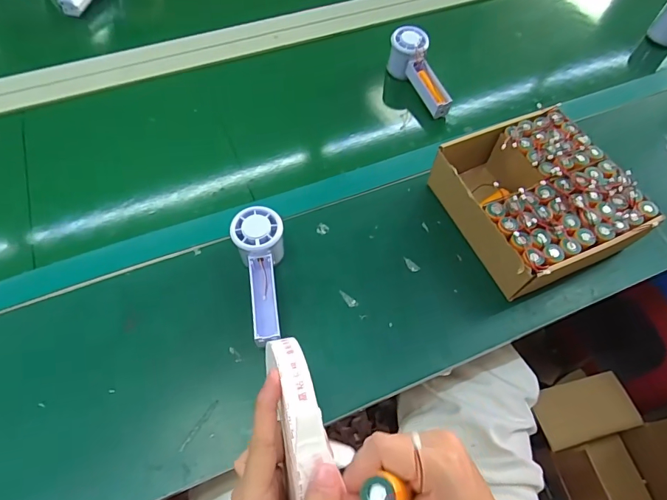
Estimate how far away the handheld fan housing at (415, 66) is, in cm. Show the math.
Edge pixels: (400, 26), (435, 119)
Physical size ≈ 15.5 cm
Size in the image = sqrt((435 - 400)^2 + (119 - 26)^2) = 99 px
Focal length ≈ 420 px
Depth = focal length * physical size / size in the image = 420 * 15.5 / 99 = 65.8 cm
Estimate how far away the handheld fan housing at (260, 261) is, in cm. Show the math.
Edge pixels: (255, 205), (260, 346)
Physical size ≈ 15.7 cm
Size in the image = sqrt((260 - 255)^2 + (346 - 205)^2) = 141 px
Depth = focal length * physical size / size in the image = 420 * 15.7 / 141 = 46.8 cm
